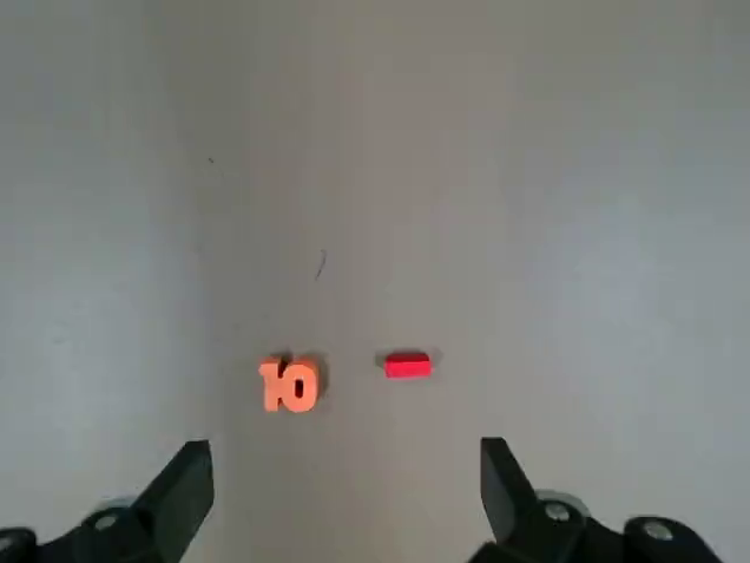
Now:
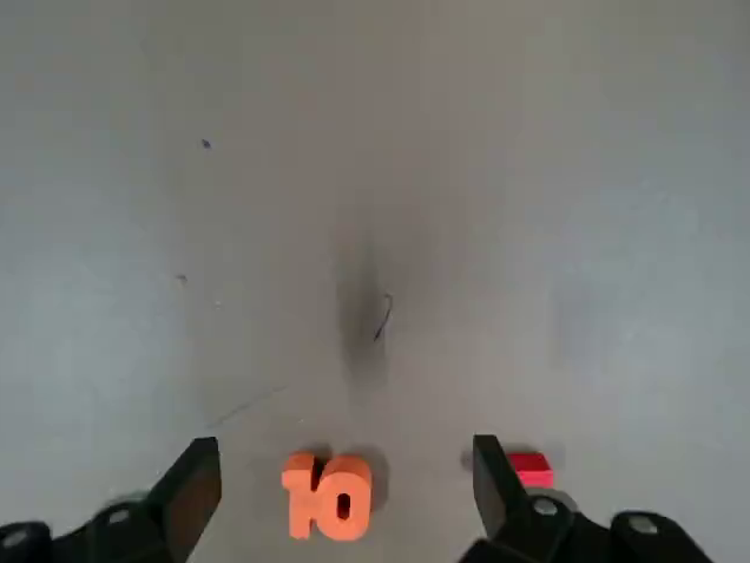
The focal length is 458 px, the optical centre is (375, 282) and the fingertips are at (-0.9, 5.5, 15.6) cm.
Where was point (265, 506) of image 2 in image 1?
[249, 392]
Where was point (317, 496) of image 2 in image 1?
[282, 381]
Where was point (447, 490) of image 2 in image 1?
[368, 380]
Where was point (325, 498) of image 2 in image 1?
[287, 383]
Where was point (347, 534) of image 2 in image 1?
[302, 407]
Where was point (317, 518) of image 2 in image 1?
[283, 397]
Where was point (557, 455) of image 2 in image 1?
[437, 356]
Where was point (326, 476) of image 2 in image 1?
[287, 367]
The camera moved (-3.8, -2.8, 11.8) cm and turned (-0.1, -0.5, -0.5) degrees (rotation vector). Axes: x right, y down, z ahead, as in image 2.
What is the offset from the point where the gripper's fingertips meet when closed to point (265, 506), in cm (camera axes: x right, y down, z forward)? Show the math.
Same point in image 1: (249, 392)
Lens distortion: small
Without the rotation = (249, 392) rotated by (0.1, 0.5, 0.5) degrees = (252, 390)
Shift in y = 390 - 506 = -116 px
Pixels from centre = 390 - 282 = 108 px
Depth = (focal length · move down - pixels from centre · move ahead) / shift = (458 · (-2.8) - 108 · 11.8) / (-116) = (-1282.4 - 1274.4) / (-116) = -2556.8 / (-116) = 22.0 cm
Right of the camera = (x - centre x) · depth / focal length = (265 - 375) · 22.0 / 458 = -5.3 cm
Down from the camera = (y - centre y) · depth / focal length = (506 - 282) · 22.0 / 458 = 10.8 cm
Offset = (right, down, depth) - fingertips = (-5.3, 10.8, 22.0) - (-0.9, 5.5, 15.6) = (-4.4, 5.3, 6.4) cm
Between the fingers? no
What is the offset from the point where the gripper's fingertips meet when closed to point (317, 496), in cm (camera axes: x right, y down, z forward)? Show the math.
Same point in image 1: (282, 381)
Lens distortion: small
Without the rotation = (282, 381) rotated by (0.1, 0.5, 0.5) degrees = (285, 379)
Shift in y = 379 - 496 = -117 px
Pixels from centre = 379 - 282 = 97 px
Depth = (focal length · move down - pixels from centre · move ahead) / shift = (458 · (-2.8) - 97 · 11.8) / (-117) = (-1282.4 - 1144.6) / (-117) = -2427 / (-117) = 20.7 cm
Right of the camera = (x - centre x) · depth / focal length = (317 - 375) · 20.7 / 458 = -2.6 cm
Down from the camera = (y - centre y) · depth / focal length = (496 - 282) · 20.7 / 458 = 9.7 cm
Offset = (right, down, depth) - fingertips = (-2.6, 9.7, 20.7) - (-0.9, 5.5, 15.6) = (-1.7, 4.2, 5.1) cm
Between the fingers? no
